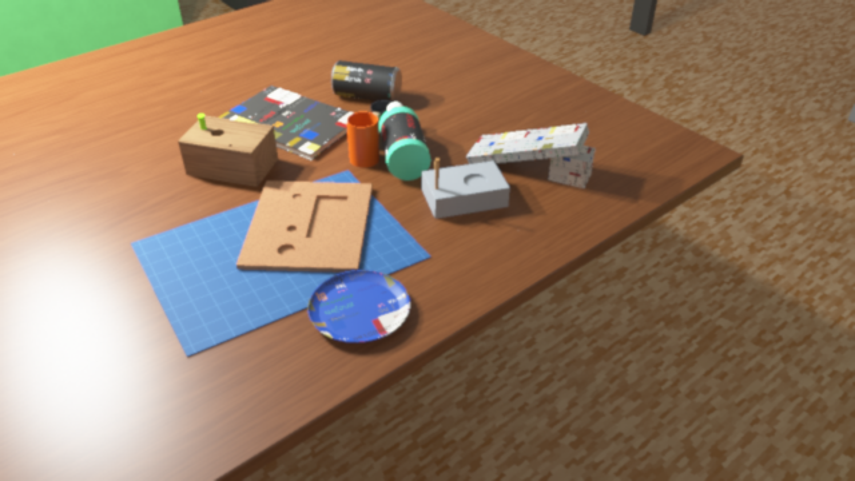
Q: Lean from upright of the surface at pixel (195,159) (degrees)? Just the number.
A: 0
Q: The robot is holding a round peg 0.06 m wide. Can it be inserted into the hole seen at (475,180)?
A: No.
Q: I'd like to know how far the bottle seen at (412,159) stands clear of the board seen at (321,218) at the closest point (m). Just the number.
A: 0.04
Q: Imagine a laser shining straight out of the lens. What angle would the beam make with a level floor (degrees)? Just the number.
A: 40
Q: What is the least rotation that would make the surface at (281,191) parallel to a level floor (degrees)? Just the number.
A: 0
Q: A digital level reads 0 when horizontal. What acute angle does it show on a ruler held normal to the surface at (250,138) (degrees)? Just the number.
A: 90
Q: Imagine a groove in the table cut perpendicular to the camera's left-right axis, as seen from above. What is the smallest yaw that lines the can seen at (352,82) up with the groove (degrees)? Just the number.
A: 76
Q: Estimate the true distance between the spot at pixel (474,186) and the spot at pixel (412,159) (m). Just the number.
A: 0.12
